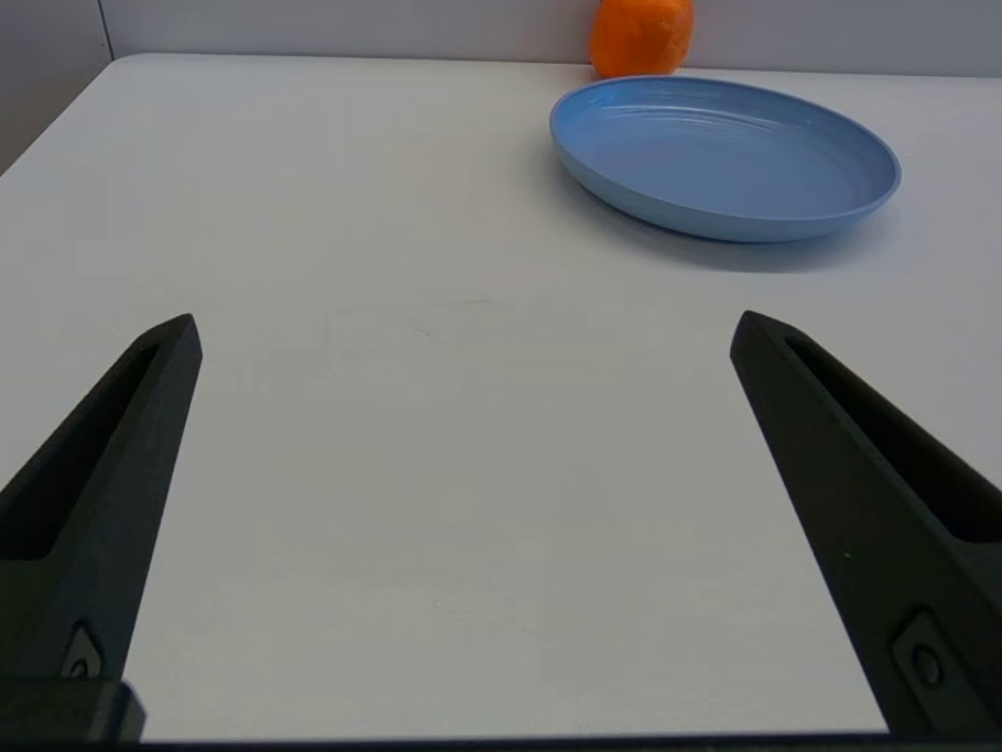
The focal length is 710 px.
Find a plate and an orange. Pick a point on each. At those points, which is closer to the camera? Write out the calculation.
Plate: at (727, 161), depth ≈ 44.8 cm
Orange: at (644, 21), depth ≈ 50.5 cm
Comparison: 44.8 < 50.5
Closer: plate
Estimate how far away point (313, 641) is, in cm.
20.7
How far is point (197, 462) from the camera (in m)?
0.26
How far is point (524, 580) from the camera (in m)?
0.22
